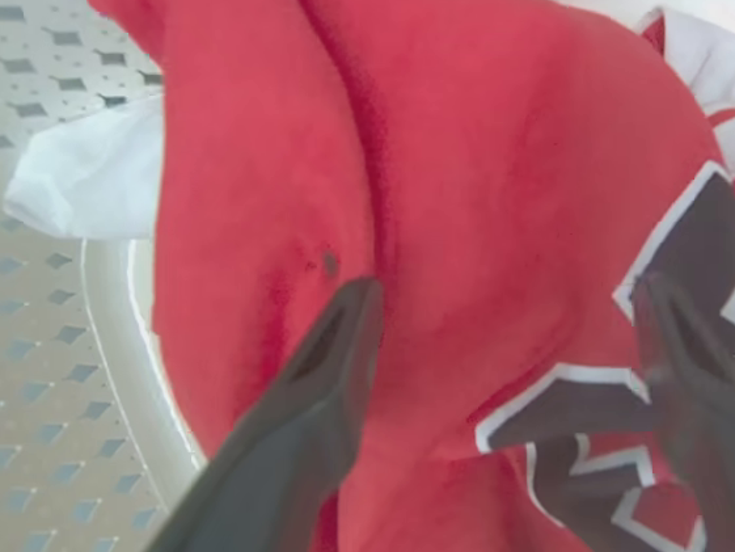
Query: What's the range from the camera to the spot at (452, 426)? In cm, please. No need to be exact.
Result: 11 centimetres
Query: I need to know if the spot at (507, 116) is closer than 9 centimetres to the camera. Answer yes or no.
Result: no
Query: The spot at (193, 269) — depth? In cm, please. No need to be exact.
Result: 14 centimetres
Query: Between the spot at (507, 116) and the spot at (452, 412), how far is it? In cm, please. No need to be exact.
Result: 5 centimetres
Query: At what distance from the camera does the spot at (404, 173) appear? In cm, please. No need to be exact.
Result: 12 centimetres
